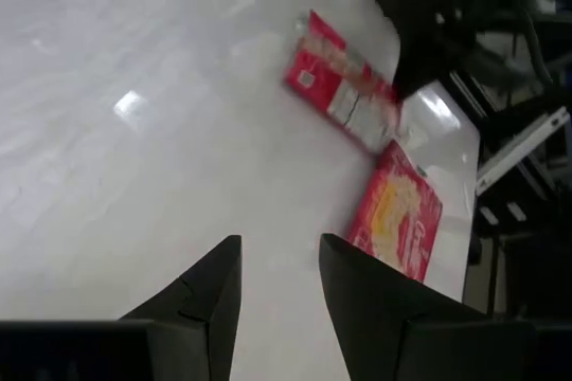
Is the red popcorn packet at (x=331, y=75) located on the left relative to the gripper in this image?

No.

After going 50 cm forward, am I still short of the red popcorn packet at (x=331, y=75)?

No.

